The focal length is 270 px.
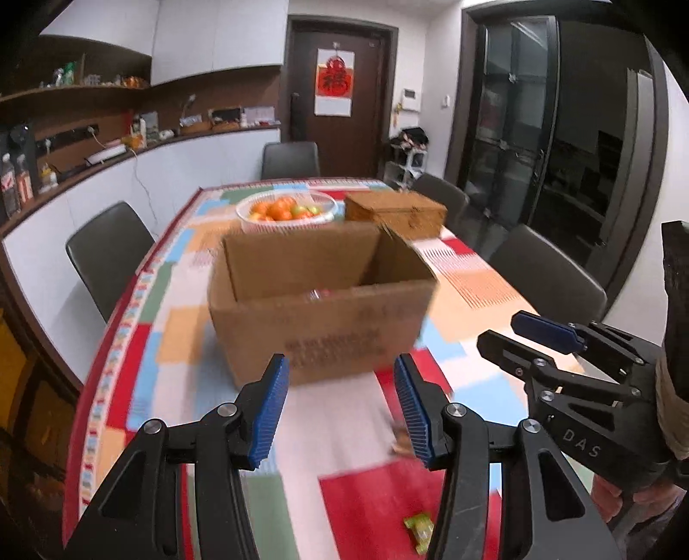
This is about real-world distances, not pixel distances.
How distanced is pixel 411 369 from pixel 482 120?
2055 mm

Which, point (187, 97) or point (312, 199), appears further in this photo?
point (187, 97)

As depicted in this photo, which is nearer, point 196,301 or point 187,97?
point 196,301

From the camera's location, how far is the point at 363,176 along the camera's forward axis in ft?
8.176

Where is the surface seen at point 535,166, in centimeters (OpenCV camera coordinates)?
(110.1, -72.1, 107.3)

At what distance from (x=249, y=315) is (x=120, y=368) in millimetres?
290

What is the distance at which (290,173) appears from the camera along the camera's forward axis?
1582mm

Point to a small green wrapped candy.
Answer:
(417, 527)

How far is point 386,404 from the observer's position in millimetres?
310

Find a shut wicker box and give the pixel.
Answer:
[394, 213]

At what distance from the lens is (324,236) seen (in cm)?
35.5

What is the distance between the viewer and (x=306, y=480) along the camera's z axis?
22.7cm

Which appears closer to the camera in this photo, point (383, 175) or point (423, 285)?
point (423, 285)

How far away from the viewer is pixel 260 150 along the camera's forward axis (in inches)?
66.65

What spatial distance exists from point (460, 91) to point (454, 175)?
70.5 centimetres

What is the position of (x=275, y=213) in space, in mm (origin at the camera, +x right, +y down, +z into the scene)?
(-154, -187, 585)

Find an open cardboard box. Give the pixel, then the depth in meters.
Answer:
[319, 318], 0.248 meters

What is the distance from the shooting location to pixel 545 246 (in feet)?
1.826

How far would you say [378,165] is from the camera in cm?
229.4

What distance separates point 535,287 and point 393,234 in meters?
0.492
